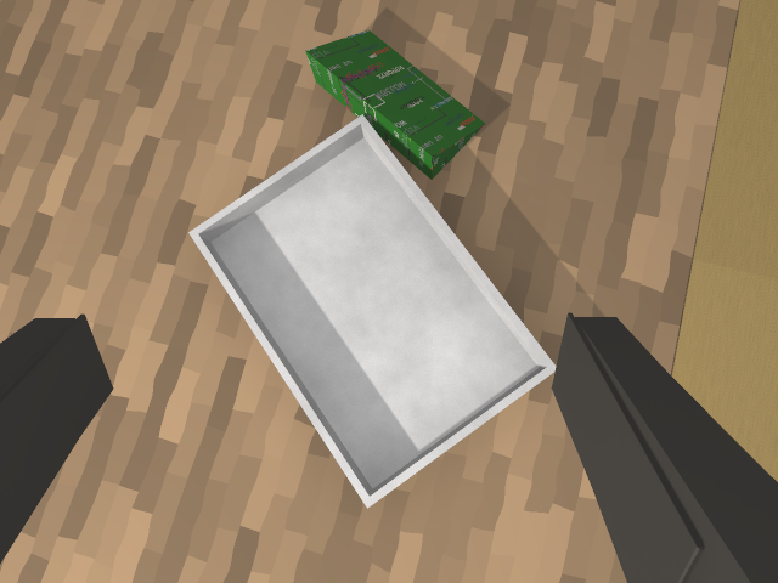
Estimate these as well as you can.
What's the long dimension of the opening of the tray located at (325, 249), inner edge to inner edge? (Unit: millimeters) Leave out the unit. 219
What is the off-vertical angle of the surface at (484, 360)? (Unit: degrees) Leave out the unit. 90
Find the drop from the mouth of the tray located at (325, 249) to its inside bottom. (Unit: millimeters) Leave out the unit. 22
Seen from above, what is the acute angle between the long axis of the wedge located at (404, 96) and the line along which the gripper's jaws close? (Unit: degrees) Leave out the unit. 43
